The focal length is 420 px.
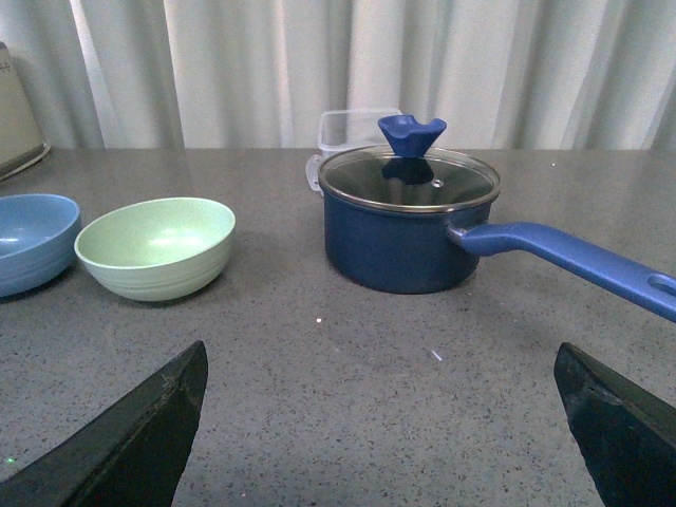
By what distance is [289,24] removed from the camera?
678mm

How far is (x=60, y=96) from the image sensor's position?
2.492 feet

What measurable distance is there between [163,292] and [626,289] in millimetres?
324

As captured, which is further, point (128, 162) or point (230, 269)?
point (128, 162)

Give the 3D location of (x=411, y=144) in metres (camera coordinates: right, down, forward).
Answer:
(0.065, -0.102, 0.373)

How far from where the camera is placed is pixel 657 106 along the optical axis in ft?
2.439

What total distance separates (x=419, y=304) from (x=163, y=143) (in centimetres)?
65.2

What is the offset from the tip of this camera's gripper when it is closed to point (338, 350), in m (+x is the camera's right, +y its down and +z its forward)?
(-0.008, 0.048, 0.224)

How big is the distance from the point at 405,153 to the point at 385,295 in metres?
0.132

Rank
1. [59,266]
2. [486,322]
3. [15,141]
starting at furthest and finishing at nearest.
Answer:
[15,141] > [59,266] > [486,322]

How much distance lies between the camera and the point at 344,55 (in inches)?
28.52

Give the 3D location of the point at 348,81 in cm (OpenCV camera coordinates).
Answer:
(1.7, -31.5, 74.6)

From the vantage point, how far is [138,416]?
0.073 meters

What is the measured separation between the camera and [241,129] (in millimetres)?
790

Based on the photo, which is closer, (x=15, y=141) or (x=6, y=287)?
(x=6, y=287)

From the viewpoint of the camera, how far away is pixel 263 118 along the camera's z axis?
77.4cm

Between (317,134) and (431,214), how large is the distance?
49.1 cm

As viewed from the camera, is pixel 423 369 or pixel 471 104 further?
pixel 471 104

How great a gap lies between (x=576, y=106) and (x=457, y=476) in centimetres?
73.7

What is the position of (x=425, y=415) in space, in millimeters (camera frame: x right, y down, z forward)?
(56, 102, 272)

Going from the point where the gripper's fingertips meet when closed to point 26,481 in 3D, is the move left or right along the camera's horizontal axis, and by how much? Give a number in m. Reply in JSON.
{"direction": "left", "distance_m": 0.052}

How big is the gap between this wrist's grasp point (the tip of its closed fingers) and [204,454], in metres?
0.197

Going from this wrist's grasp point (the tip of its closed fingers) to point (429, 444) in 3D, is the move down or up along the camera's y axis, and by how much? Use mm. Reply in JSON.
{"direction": "down", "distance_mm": 90}

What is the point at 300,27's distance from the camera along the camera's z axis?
682 mm

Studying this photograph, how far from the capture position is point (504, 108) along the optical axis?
0.761 metres

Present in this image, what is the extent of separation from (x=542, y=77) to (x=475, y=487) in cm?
74.8

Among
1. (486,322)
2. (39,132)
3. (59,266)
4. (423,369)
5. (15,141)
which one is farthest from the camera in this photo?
(39,132)
